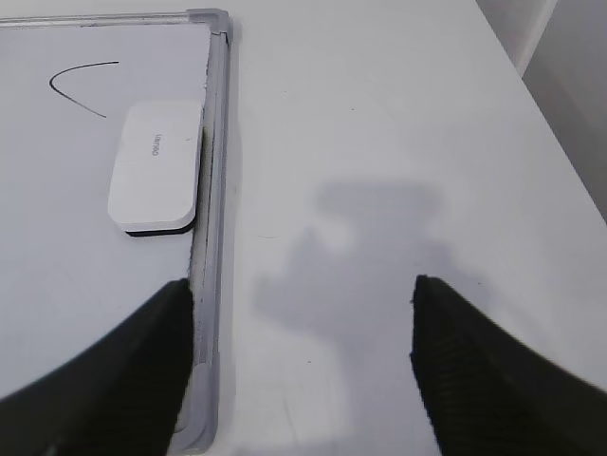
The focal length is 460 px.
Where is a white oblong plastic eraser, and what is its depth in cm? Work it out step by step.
Pixel: (155, 176)
Opposite edges: (115, 162), (198, 170)
Size in the image = √((198 - 115)² + (170 - 162)²) = 83 px
Actual size ≈ 6.4 cm
Depth = focal length · actual size / size in the image = 460 · 6.4 / 83 = 35.5 cm
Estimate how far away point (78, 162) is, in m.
0.397
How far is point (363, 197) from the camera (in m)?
0.387
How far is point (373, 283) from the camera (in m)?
0.340
